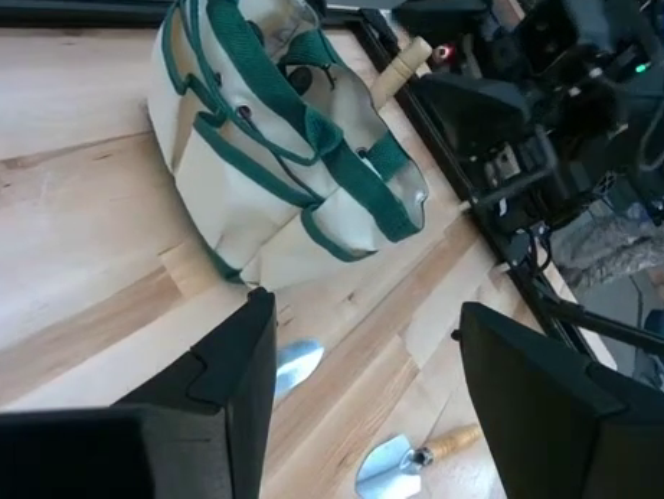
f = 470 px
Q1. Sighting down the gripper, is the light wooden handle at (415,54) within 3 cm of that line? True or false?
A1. false

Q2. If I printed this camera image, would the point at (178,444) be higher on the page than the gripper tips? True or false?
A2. false

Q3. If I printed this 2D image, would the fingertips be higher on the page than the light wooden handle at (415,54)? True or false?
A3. false

